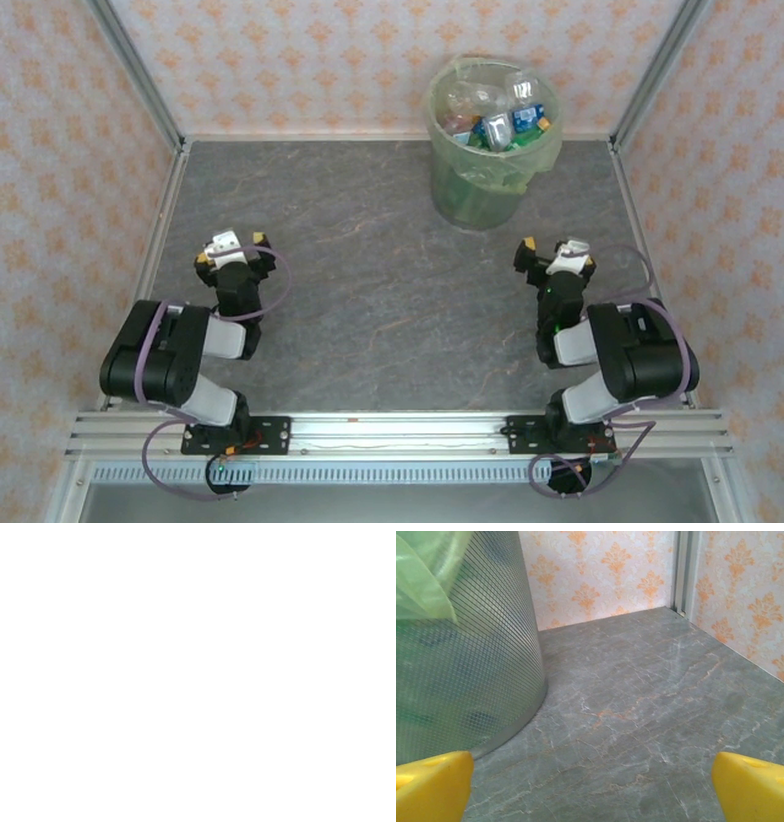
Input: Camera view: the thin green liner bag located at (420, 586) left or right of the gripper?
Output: left
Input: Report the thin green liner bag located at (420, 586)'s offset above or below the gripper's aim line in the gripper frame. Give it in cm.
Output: up 6.0 centimetres
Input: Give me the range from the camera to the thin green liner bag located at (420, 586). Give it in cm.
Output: 12.6 centimetres
